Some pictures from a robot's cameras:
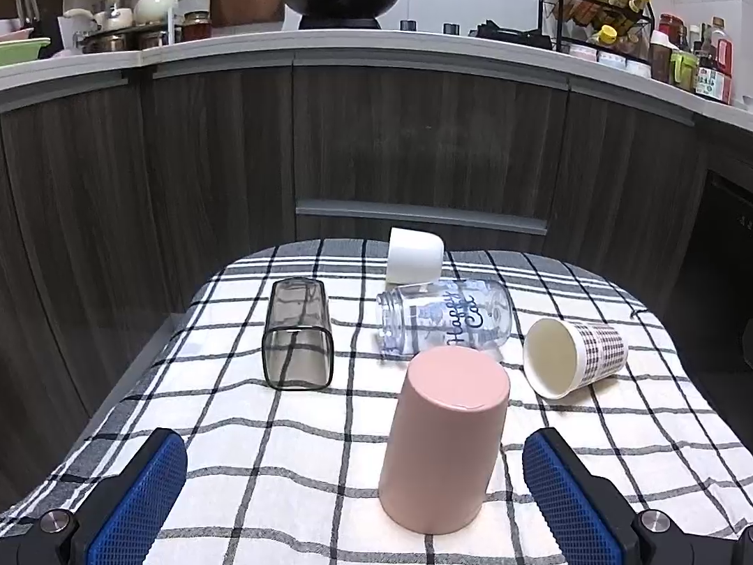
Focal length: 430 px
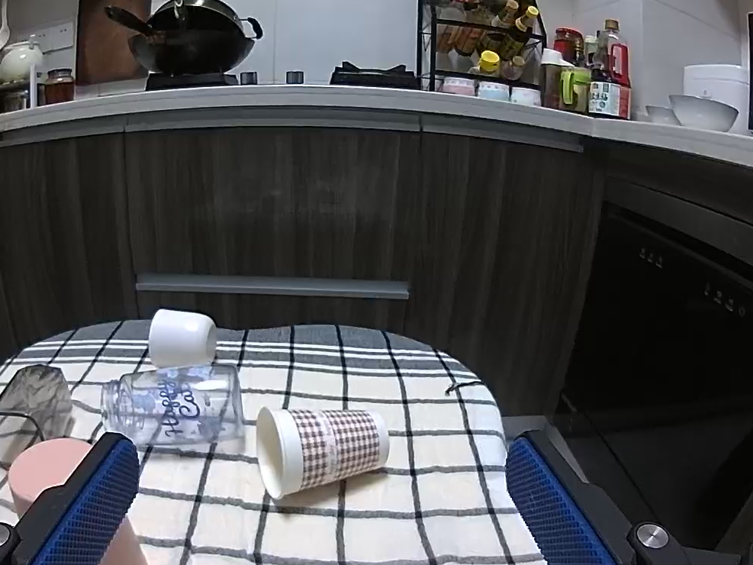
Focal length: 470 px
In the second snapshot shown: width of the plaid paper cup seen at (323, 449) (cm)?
6.0
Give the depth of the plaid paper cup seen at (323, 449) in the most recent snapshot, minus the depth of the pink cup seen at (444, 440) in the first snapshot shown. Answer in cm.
12.4
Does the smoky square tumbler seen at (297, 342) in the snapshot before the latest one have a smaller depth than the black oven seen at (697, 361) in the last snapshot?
yes
